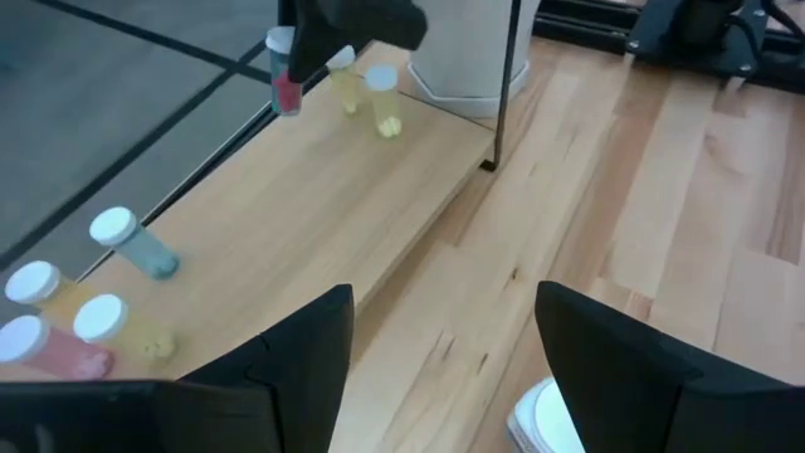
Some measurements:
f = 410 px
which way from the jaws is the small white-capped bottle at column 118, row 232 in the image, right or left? left
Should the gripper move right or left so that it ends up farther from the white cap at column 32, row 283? right
